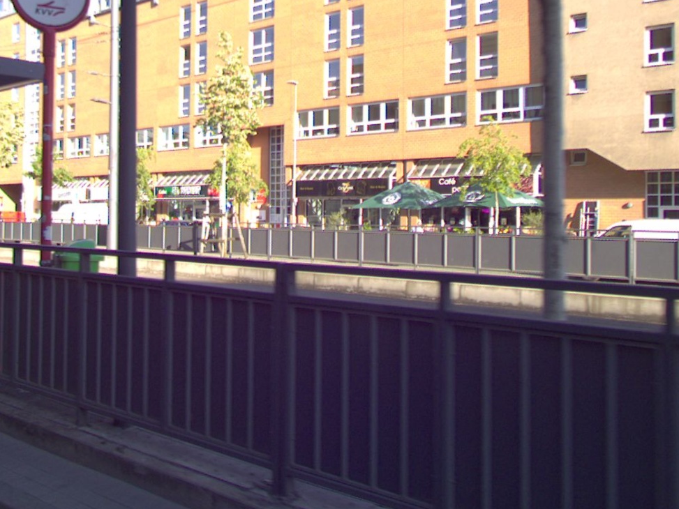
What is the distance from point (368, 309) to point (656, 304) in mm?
4102

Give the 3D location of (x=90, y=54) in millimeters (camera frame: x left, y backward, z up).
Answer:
(20253, -53635, 15861)

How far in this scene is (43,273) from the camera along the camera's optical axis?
17.3m

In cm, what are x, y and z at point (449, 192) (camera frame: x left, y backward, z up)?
(-547, -3630, 313)

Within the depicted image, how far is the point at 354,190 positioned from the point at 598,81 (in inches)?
536

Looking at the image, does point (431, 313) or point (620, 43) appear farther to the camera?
point (620, 43)

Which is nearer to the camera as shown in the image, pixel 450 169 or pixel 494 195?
pixel 494 195

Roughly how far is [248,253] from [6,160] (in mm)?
12249

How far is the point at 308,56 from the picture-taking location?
41.5m

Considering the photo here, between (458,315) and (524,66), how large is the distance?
2618cm

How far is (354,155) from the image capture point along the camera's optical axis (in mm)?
39885

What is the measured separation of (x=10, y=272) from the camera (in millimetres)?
17730

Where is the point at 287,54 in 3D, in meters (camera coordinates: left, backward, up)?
(3.23, -42.31, 12.02)

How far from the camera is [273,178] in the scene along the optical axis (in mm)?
45174

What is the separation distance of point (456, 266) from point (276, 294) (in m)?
3.98

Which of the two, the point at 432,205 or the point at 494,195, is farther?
the point at 432,205

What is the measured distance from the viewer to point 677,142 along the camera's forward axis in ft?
100

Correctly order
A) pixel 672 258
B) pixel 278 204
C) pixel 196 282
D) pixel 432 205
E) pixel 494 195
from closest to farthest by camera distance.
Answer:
1. pixel 672 258
2. pixel 196 282
3. pixel 494 195
4. pixel 432 205
5. pixel 278 204

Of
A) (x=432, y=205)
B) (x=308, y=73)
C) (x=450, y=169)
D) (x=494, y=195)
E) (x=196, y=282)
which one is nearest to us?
(x=196, y=282)

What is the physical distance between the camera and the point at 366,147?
3948cm

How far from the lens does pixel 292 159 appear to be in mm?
42372

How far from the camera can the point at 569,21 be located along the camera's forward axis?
2.91 m

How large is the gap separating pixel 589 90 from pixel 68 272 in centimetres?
2458
